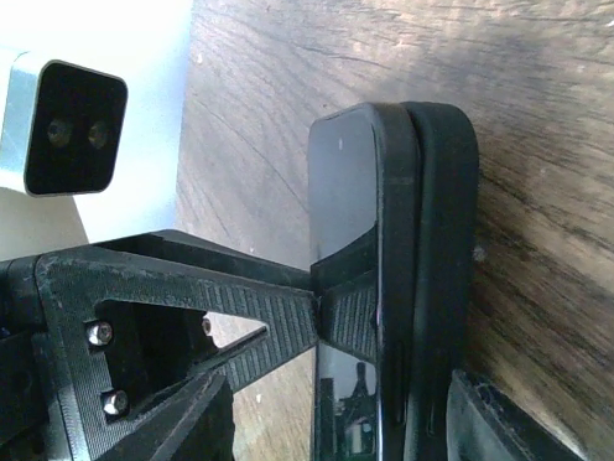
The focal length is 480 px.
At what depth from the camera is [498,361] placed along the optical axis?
0.11 meters

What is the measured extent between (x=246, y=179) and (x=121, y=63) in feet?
0.91

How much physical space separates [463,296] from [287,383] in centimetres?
14.5

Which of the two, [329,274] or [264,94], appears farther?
[264,94]

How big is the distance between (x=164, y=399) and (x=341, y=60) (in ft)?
0.42

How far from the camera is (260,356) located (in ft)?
0.46

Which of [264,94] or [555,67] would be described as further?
[264,94]

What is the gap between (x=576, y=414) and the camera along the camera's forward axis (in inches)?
3.50

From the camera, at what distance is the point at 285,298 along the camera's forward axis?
0.14 metres

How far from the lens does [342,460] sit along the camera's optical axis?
0.12 m

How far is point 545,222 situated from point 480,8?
0.176 ft

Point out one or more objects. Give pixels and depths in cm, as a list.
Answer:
- phone (347, 241): 11.1 cm
- cover (445, 241): 9.0 cm

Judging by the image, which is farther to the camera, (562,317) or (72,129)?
(72,129)

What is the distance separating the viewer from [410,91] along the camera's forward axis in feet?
0.45

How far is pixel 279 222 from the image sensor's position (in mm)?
230

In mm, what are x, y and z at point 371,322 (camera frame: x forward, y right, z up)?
(97, 13, -19)

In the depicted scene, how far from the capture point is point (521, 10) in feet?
0.33

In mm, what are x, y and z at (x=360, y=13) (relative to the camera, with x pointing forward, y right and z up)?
(160, 18, 73)
